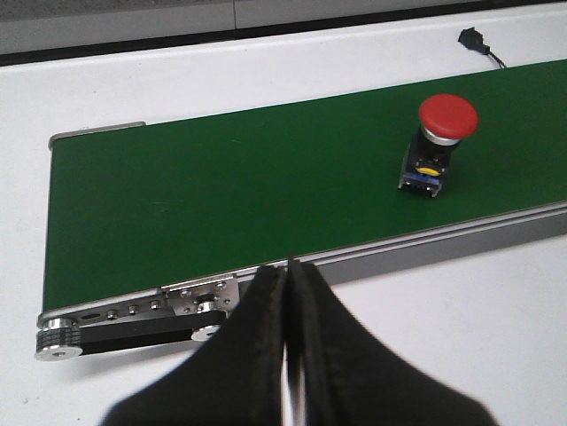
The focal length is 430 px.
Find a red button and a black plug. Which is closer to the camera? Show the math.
Red button: at (447, 115), depth ≈ 28.0 cm
Black plug: at (471, 39), depth ≈ 53.8 cm
Comparison: 28.0 < 53.8
Closer to the camera: red button
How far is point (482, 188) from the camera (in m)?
0.35
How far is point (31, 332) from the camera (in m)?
0.35
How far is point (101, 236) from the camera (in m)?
0.32
